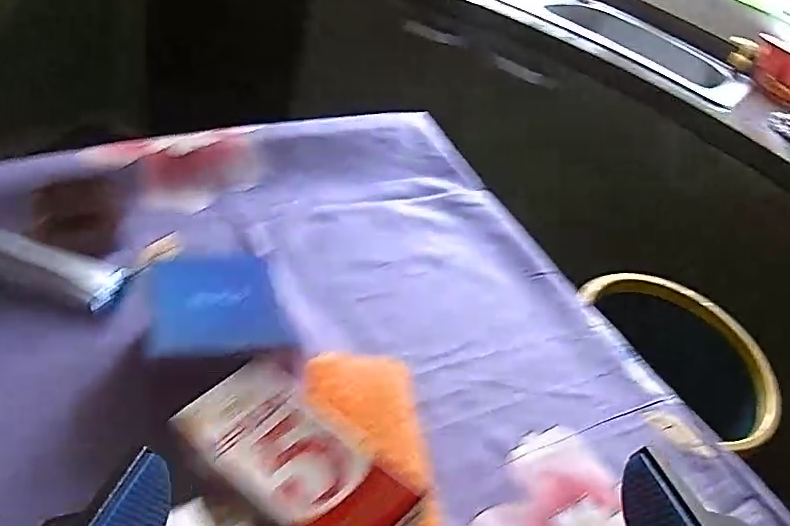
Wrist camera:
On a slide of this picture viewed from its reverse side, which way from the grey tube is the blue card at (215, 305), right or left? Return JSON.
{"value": "left"}

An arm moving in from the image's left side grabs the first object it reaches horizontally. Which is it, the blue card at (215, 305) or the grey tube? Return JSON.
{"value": "the grey tube"}

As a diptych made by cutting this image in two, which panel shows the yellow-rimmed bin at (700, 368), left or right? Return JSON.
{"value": "right"}

